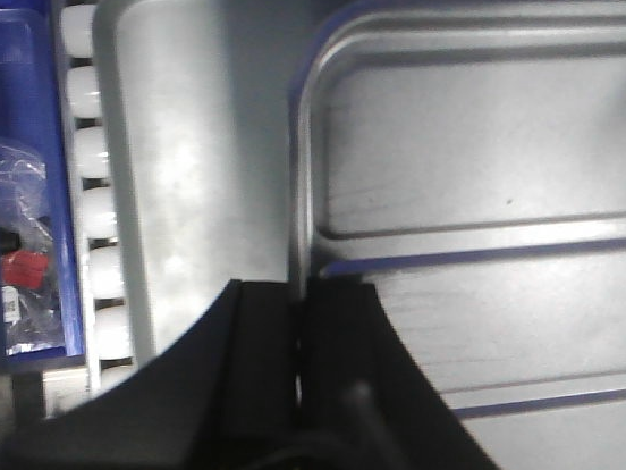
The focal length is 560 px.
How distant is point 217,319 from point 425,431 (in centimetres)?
4.1

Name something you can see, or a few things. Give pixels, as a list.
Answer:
- clear bag (24, 249)

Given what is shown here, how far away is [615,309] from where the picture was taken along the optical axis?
0.145m

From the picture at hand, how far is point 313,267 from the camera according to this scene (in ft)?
0.390

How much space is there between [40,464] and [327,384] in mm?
38

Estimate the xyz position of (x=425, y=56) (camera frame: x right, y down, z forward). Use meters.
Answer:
(0.024, -0.037, 0.116)

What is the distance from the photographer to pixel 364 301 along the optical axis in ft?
0.343

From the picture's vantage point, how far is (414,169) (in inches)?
4.97

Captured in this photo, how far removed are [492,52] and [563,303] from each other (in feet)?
0.214

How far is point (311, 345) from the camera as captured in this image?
0.299 ft

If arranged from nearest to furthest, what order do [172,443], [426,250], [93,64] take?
[172,443] < [426,250] < [93,64]

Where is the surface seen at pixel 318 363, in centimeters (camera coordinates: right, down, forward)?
(0.1, 1.9, 8.4)

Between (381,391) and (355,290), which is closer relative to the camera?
(381,391)

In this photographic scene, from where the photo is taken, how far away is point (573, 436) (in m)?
0.155

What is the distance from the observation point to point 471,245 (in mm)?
133

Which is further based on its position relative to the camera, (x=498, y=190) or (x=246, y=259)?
(x=246, y=259)

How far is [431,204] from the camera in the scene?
0.129 m

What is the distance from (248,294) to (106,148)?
0.213m
